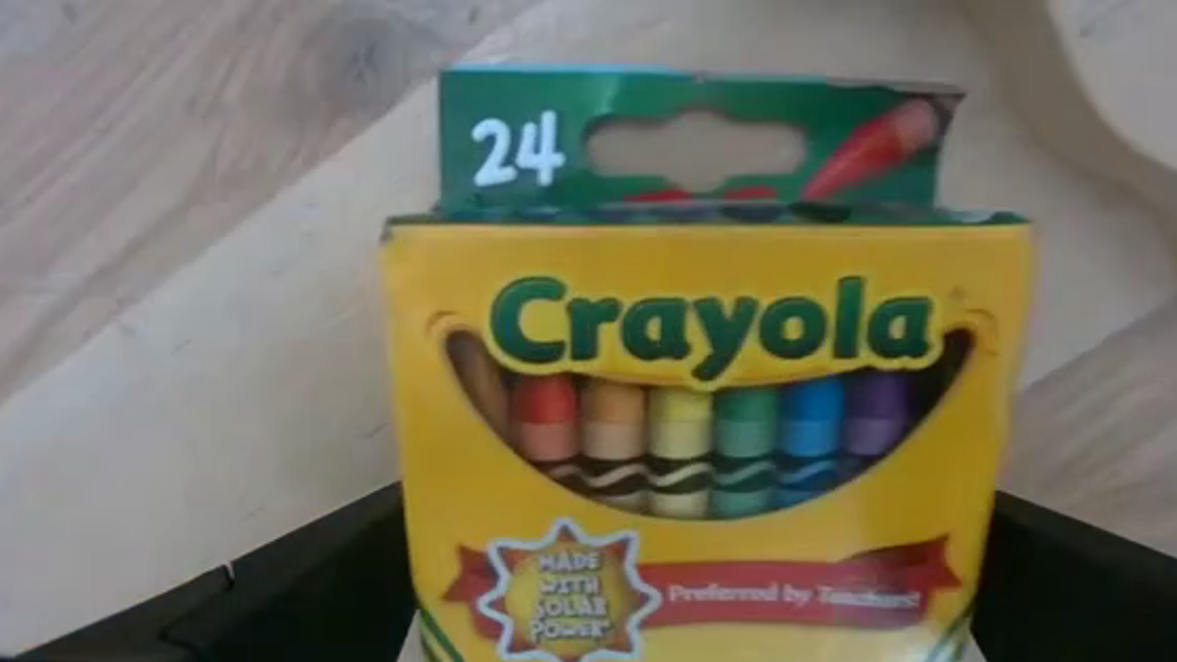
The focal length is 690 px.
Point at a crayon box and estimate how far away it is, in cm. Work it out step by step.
Location: (704, 366)
Edge pixels: (396, 415), (1006, 415)
Size in pixels = 1006 − 396 = 610 px
True size ≈ 6.7 cm
Distance = focal length × true size ÷ size in pixels = 690 × 6.7 ÷ 610 = 7.6 cm
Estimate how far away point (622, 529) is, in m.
0.08
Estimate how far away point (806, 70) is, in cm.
9.3
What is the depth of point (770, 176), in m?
0.10
